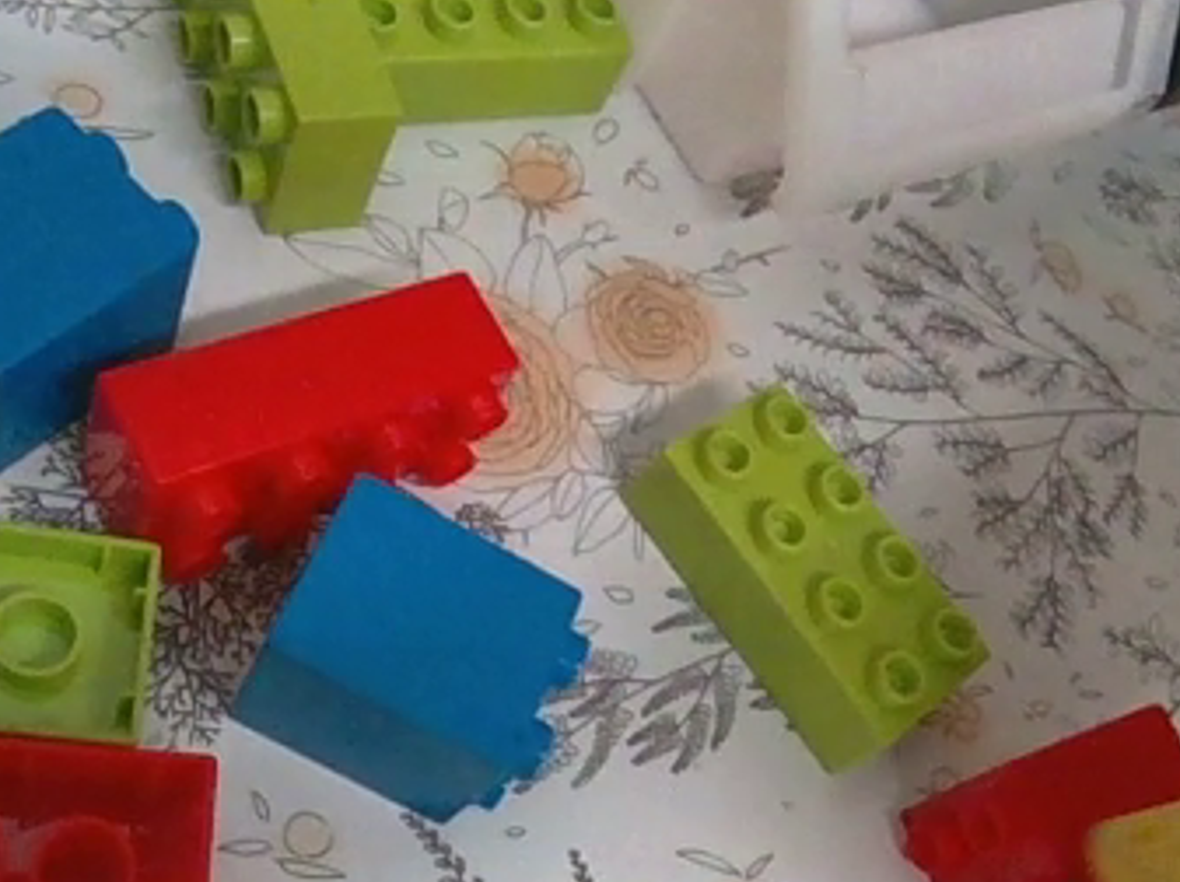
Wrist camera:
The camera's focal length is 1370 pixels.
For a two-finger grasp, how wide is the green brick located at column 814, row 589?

37 millimetres

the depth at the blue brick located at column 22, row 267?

194 millimetres

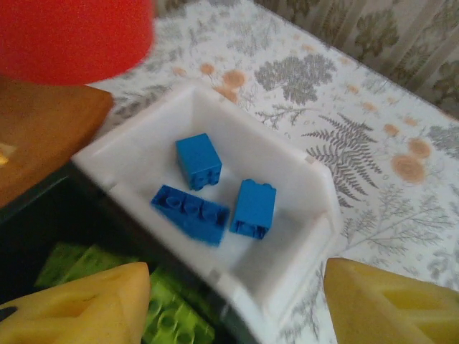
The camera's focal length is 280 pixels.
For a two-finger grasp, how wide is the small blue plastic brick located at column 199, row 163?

36 millimetres

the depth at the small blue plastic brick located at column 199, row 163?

251 millimetres

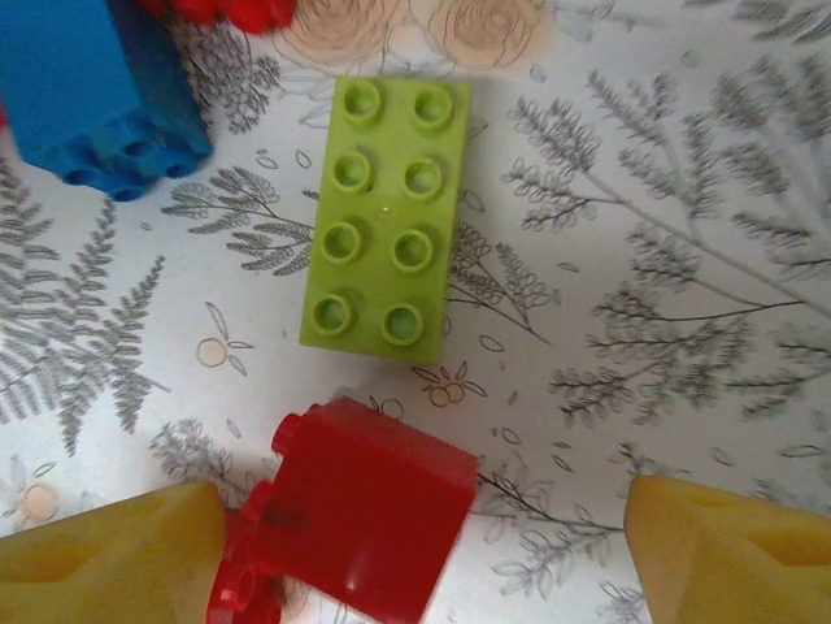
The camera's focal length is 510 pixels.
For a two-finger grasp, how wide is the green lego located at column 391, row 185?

31 millimetres

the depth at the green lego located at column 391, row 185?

114 millimetres

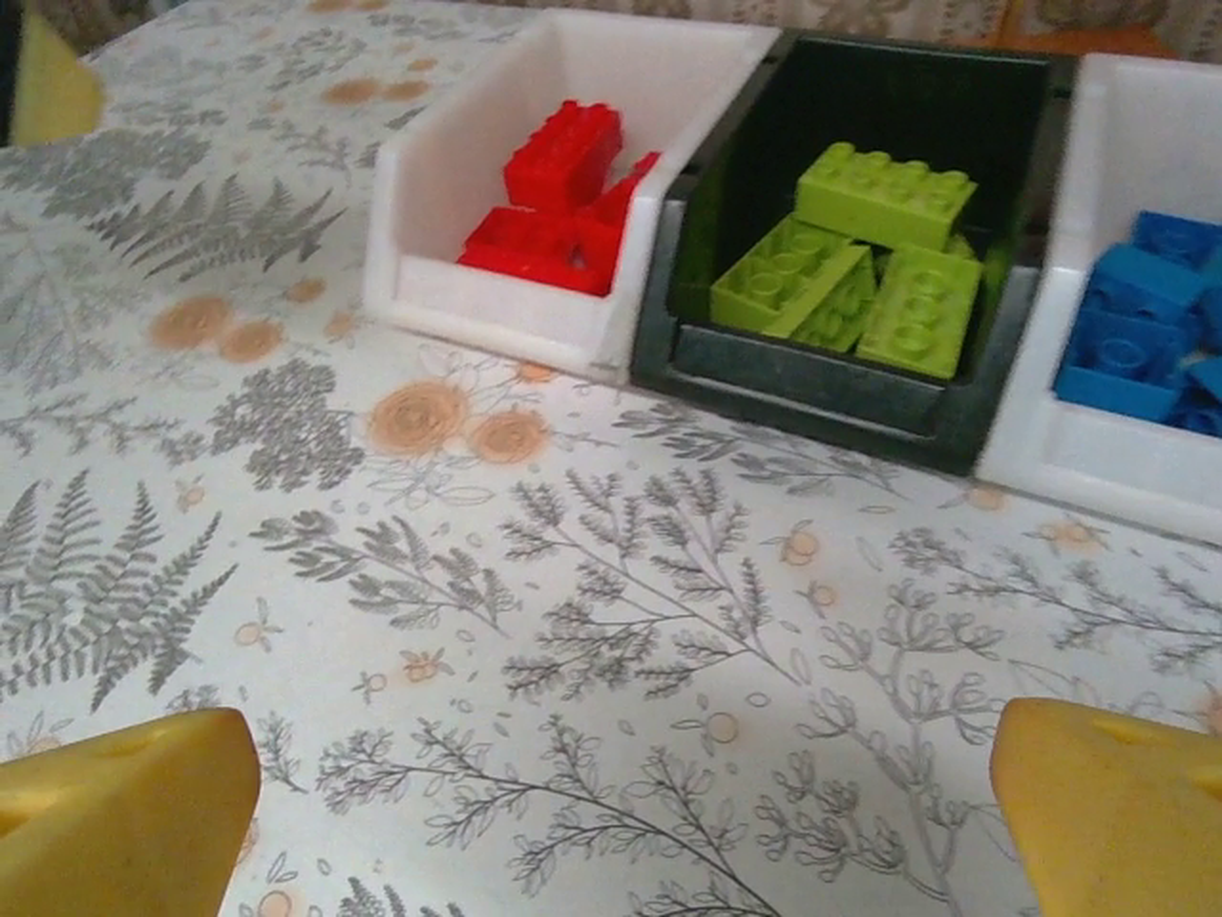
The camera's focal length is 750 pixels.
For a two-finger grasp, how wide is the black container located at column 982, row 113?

118 millimetres

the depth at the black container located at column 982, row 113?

304 millimetres

